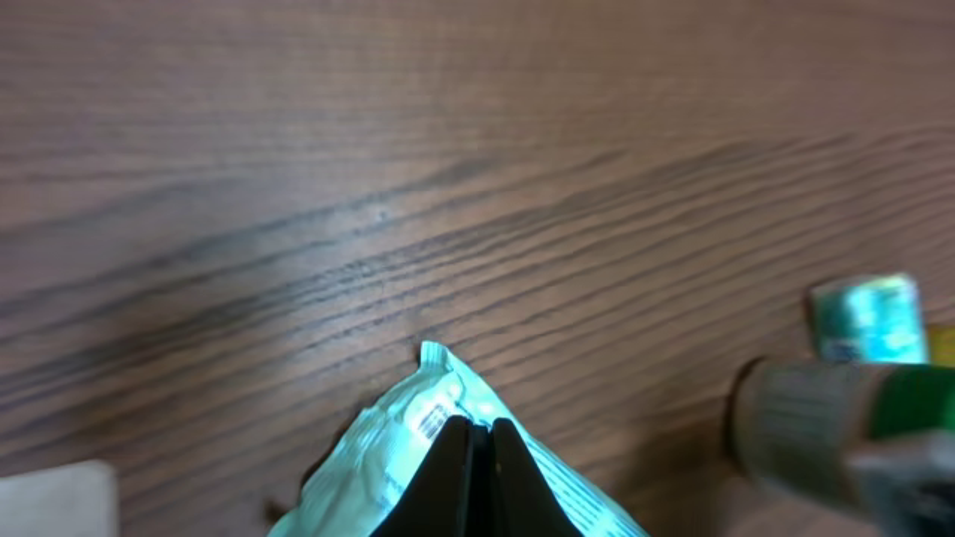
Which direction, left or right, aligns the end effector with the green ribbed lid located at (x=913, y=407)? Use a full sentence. Compared with the jaws, the green ribbed lid located at (x=913, y=407) is off to the right.
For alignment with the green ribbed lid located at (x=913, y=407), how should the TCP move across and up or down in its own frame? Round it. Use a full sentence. The alignment correction needed for the green ribbed lid located at (x=913, y=407) in the gripper's own frame is 0.16 meters to the right and 0.05 meters down.
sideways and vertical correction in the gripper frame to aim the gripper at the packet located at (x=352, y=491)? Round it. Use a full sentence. In the tool frame, pointing the fingers straight at the packet located at (x=352, y=491) calls for a shift of 0.04 meters to the left and 0.05 meters down.
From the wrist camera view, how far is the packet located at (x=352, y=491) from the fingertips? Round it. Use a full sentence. From the fingertips, the distance to the packet located at (x=352, y=491) comes to 0.07 meters.
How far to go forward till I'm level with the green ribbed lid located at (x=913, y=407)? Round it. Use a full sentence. Moving straight along its axis, the tool tip reaches the level of the green ribbed lid located at (x=913, y=407) after 0.07 meters.
